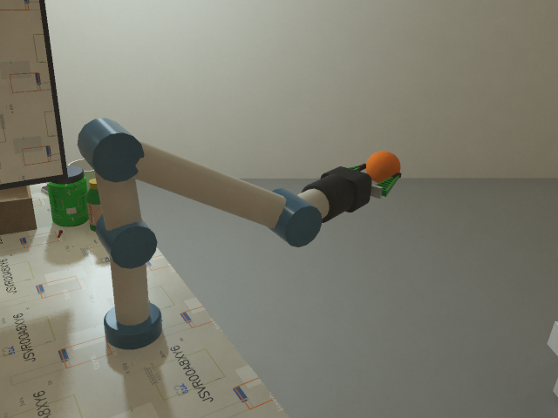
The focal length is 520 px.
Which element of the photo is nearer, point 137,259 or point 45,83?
point 137,259

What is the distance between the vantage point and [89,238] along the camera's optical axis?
111.1 cm

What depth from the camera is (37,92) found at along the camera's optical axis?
0.923 metres

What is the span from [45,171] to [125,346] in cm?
39.5

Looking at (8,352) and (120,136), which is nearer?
(120,136)

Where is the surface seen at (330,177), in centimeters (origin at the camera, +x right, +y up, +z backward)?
(8.7, 5.3, -87.2)

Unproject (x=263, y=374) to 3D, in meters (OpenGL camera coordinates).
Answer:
(-0.059, -0.648, -2.030)

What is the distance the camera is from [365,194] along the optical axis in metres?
0.902

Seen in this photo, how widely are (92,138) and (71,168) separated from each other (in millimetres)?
526

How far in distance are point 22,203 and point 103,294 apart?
12.84 inches

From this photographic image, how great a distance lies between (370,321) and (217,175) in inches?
70.69

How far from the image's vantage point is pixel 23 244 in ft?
3.524

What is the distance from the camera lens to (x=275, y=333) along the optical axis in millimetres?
2256

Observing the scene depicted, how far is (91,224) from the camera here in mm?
1135

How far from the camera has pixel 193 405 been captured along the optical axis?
28.06 inches

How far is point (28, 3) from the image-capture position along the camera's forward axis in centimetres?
86.2

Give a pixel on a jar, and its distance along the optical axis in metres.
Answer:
[69, 198], 1.118 metres

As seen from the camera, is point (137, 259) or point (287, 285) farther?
point (287, 285)
